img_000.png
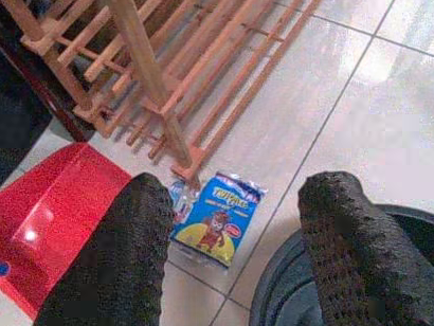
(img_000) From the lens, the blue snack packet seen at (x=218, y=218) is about 0.702m away.
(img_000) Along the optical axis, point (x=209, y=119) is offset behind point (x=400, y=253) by 0.640m.
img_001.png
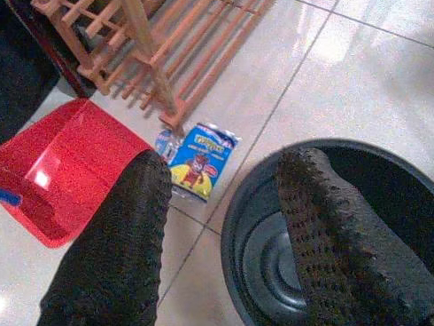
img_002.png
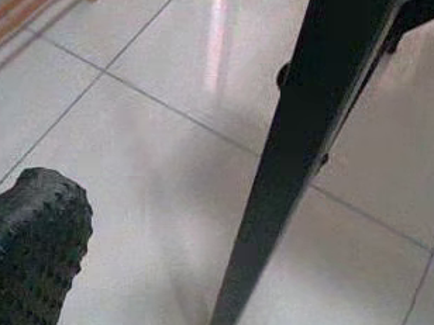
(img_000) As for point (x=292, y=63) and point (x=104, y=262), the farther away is point (x=292, y=63).
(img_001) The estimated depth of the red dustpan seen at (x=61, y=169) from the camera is 0.741m.
